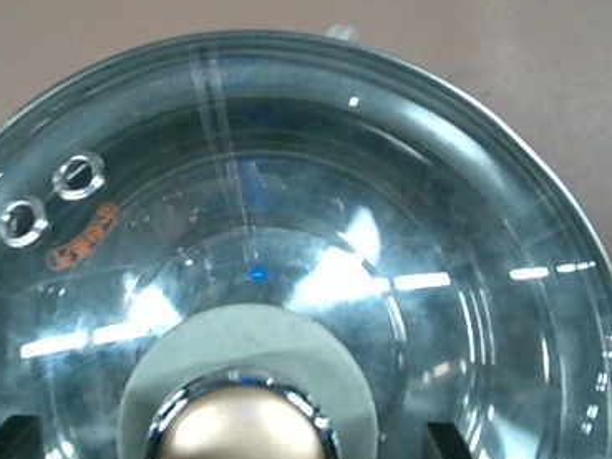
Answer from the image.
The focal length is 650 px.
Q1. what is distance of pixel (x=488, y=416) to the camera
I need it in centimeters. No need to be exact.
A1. 20 centimeters

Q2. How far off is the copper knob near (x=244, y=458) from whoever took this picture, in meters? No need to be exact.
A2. 0.14 meters

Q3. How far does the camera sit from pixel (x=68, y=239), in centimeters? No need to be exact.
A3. 20 centimeters

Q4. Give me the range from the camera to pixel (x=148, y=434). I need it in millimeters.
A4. 144 millimeters

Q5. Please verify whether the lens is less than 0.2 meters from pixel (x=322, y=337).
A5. yes

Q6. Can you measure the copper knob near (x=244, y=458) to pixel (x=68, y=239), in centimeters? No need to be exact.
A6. 10 centimeters

